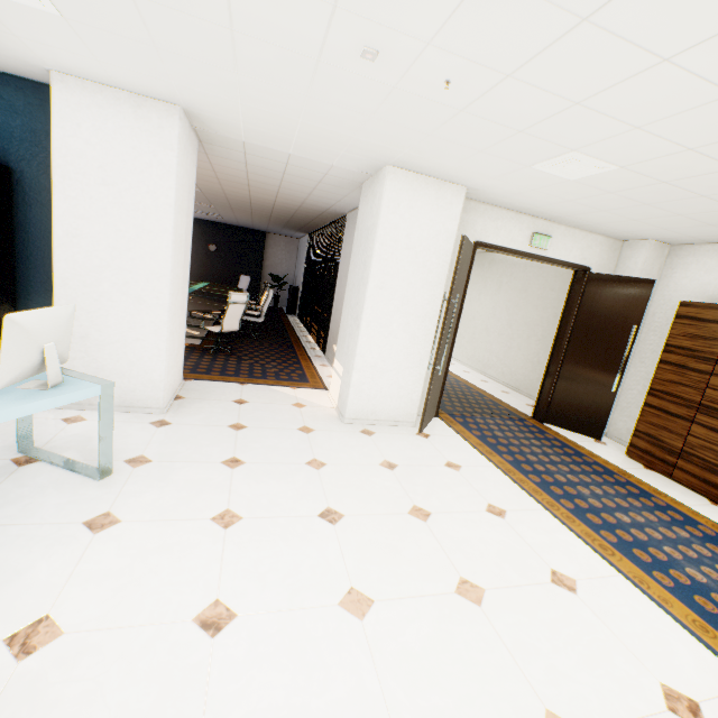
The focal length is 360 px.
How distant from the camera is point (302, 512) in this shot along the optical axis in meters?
2.71

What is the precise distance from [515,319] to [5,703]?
8556mm

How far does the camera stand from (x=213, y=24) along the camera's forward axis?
6.59 feet

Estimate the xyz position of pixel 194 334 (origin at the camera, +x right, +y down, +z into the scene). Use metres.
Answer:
(-3.57, -0.52, 7.80)

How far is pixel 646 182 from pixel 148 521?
4.75 meters

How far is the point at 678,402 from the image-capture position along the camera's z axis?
452cm

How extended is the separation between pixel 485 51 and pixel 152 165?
9.73 feet

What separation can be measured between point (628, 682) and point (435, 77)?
11.5 feet

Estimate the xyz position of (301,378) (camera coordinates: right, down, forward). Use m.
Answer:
(-0.96, 0.33, 6.00)

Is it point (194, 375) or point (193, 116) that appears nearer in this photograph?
point (193, 116)

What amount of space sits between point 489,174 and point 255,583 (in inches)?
157

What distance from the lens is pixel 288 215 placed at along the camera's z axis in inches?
356

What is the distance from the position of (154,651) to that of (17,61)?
14.3 ft

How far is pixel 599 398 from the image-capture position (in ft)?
17.9

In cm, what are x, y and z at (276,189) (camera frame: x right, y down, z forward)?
(-140, -288, 609)

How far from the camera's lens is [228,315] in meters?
6.36

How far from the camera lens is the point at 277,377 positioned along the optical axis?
5836 mm

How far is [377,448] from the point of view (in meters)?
3.98

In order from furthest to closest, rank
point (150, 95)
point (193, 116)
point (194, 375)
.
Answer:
1. point (194, 375)
2. point (193, 116)
3. point (150, 95)

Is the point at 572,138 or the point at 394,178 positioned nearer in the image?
the point at 572,138

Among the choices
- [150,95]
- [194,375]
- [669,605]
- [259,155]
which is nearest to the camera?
[669,605]

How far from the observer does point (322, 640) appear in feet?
5.89
